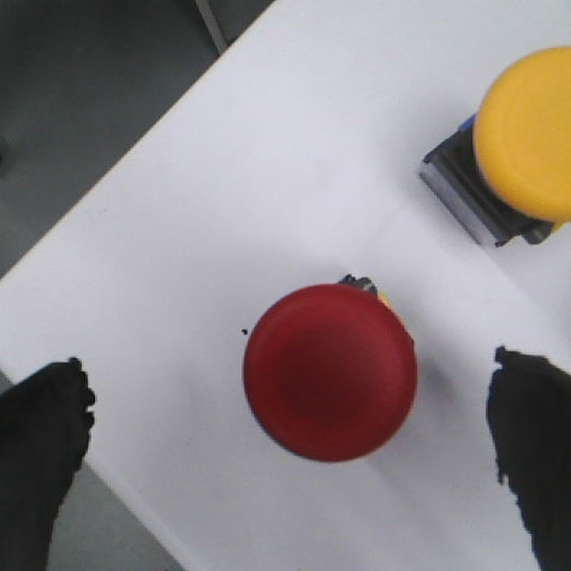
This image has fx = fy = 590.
- If a spotlight sweeping sideways lit the red button at (328, 355) first and then the yellow button at (566, 125), which way was it moving, right or left?
- Right.
- Which is nearer the left edge of the frame, the yellow button at (566, 125) or the red button at (328, 355)?
- The red button.
